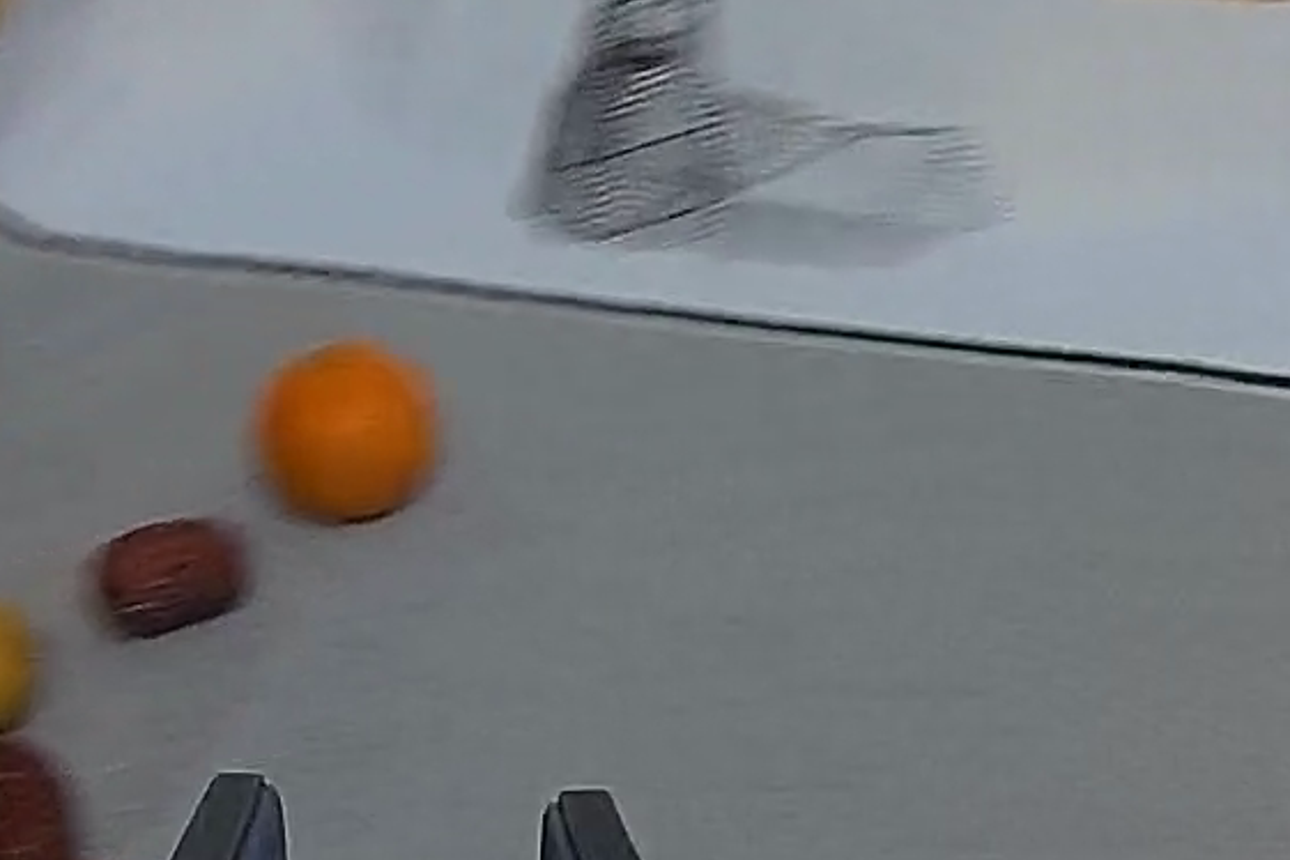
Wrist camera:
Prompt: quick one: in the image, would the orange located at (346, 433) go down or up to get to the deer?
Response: Up.

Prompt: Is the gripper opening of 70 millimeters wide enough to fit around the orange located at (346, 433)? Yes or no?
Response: Yes.

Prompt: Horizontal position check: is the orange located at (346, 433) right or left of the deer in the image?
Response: Left.

